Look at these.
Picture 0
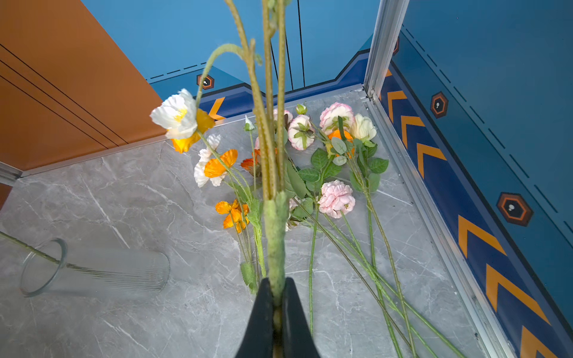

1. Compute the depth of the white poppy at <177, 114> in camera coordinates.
It's roughly 22.0 centimetres from the lens.
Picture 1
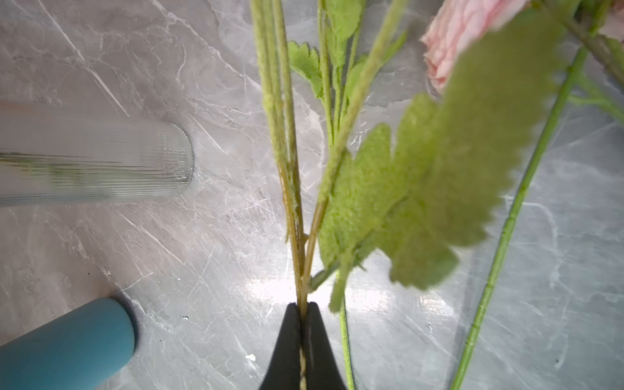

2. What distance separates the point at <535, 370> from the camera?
Estimated at 17.3 centimetres.
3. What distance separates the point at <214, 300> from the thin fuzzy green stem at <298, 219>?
Close to 23.8 centimetres.
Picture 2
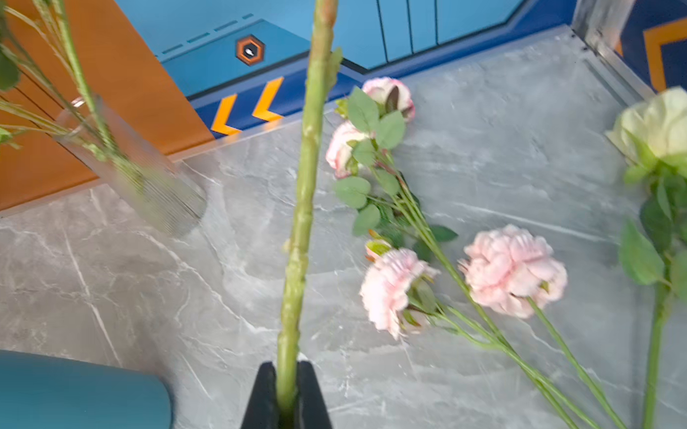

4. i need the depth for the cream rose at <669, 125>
Roughly 33.1 centimetres from the viewpoint.
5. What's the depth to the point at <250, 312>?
It's roughly 38.4 centimetres from the lens.
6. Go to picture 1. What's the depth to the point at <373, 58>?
I'd say 19.1 centimetres.
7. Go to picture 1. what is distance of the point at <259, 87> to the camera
Somewhere near 23.0 centimetres.
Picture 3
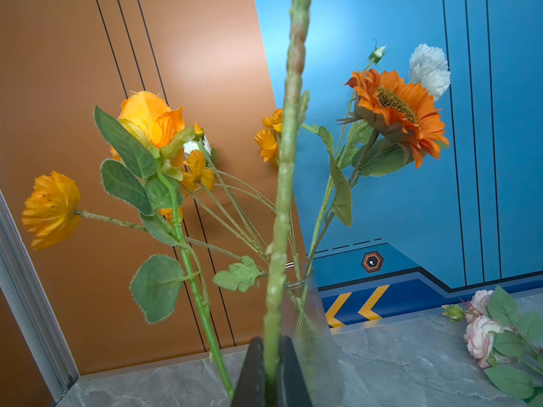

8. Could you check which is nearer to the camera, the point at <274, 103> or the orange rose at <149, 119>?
The orange rose at <149, 119> is in front.
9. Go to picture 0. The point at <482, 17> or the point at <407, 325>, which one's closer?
I'd say the point at <482, 17>.
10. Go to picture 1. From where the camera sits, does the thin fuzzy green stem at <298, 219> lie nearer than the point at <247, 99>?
Yes.
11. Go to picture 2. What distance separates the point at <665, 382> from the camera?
The depth is 29.1 centimetres.
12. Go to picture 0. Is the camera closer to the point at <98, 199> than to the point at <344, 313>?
No.
